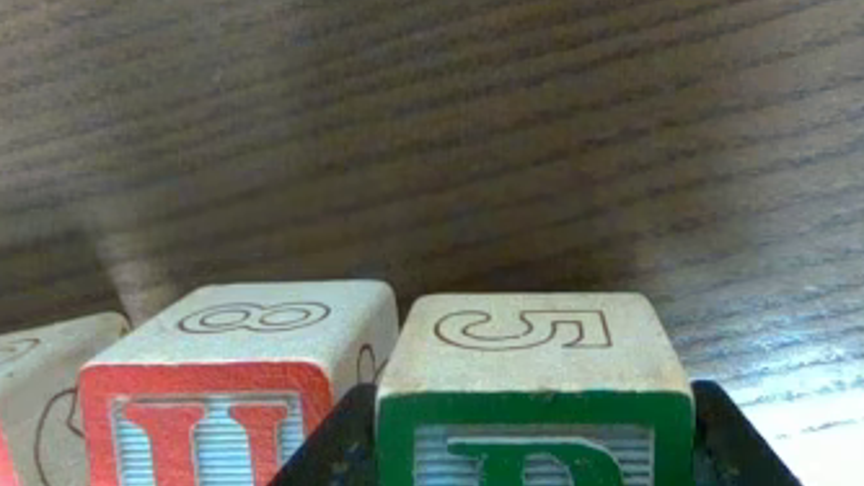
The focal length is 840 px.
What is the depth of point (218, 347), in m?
0.09
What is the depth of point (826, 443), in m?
0.12
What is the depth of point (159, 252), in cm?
12.3
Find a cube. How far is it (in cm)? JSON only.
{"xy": [218, 383], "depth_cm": 9.0}
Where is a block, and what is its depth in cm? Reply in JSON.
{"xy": [536, 396], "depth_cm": 7.5}
